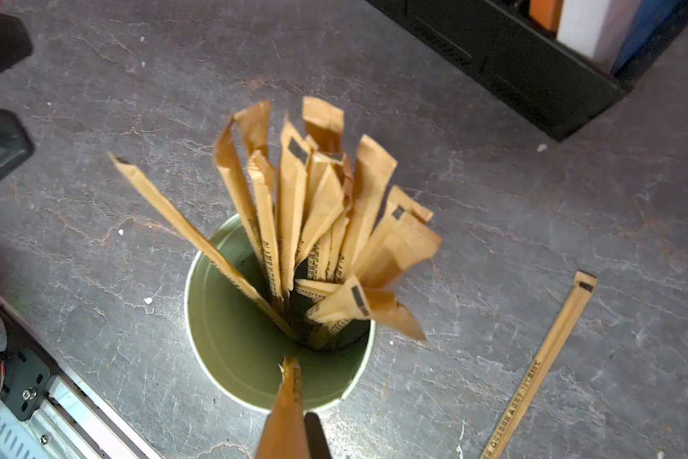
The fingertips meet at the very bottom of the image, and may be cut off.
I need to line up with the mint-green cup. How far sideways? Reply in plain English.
To line the gripper up with the mint-green cup, it needs to move 1.5in to the left.
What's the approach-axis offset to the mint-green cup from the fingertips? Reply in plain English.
The approach depth from the fingertips to the mint-green cup is about 4.5in.
